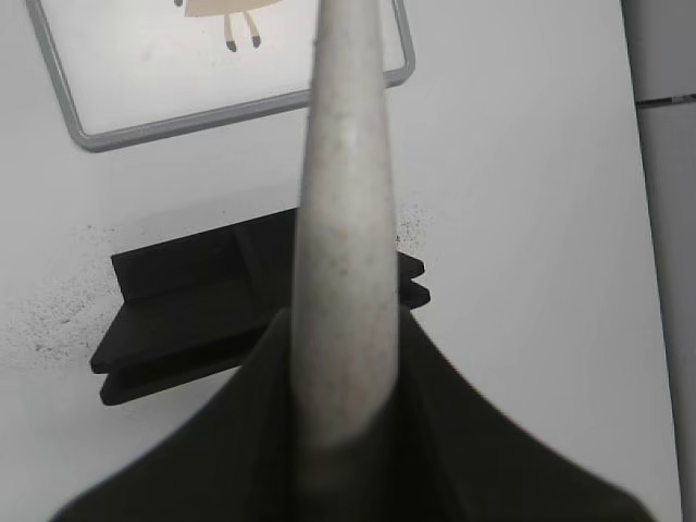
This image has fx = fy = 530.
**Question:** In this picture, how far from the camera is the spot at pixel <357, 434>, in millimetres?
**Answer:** That's 83 millimetres.

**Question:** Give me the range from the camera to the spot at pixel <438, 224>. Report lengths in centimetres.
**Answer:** Around 38.8 centimetres.

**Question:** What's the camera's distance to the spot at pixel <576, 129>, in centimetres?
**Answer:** 40.7 centimetres, roughly.

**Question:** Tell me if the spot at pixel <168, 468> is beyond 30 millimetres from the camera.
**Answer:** yes

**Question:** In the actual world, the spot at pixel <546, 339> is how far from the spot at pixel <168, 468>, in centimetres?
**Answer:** approx 40.4 centimetres

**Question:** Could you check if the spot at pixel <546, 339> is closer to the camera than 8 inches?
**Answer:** no

